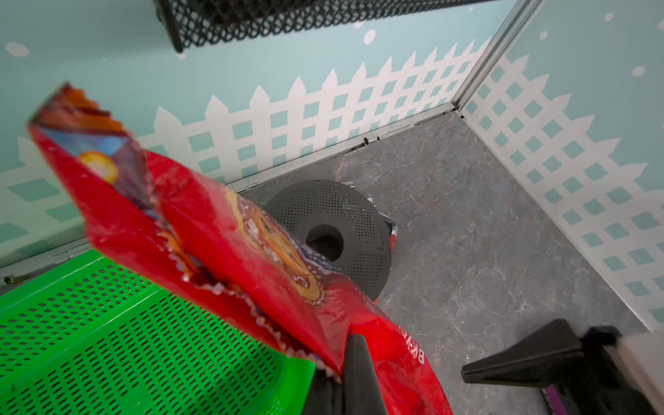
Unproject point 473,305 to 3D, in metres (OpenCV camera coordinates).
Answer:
(0.241, 0.156, 0.425)

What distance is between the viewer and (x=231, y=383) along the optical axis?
0.321 m

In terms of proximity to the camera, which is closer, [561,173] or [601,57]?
[601,57]

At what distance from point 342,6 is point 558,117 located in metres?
0.634

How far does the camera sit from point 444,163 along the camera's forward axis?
560 millimetres

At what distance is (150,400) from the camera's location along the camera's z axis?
30.3 cm

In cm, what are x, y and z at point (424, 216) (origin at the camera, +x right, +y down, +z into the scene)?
(18.1, 1.6, 48.9)

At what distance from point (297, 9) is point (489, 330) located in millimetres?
489

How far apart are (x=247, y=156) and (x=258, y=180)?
51mm

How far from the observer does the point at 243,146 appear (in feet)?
1.372

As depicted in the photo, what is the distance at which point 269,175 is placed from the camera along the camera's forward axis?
48.7 centimetres

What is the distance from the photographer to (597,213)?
1.732ft

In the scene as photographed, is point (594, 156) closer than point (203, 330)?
No

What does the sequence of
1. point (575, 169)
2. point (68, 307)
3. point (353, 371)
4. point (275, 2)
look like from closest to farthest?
point (353, 371), point (275, 2), point (68, 307), point (575, 169)

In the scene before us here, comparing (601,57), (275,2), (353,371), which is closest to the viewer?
(353,371)

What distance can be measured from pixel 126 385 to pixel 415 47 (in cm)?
62.4

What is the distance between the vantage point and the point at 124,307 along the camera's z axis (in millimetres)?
337

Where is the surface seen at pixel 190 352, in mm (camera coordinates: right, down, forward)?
(-180, 174, 330)

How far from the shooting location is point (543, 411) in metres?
0.369

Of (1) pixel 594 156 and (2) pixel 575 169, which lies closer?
(1) pixel 594 156

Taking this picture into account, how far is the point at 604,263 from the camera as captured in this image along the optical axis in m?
0.546

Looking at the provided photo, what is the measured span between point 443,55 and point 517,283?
0.443 meters

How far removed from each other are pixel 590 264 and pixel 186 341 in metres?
0.748
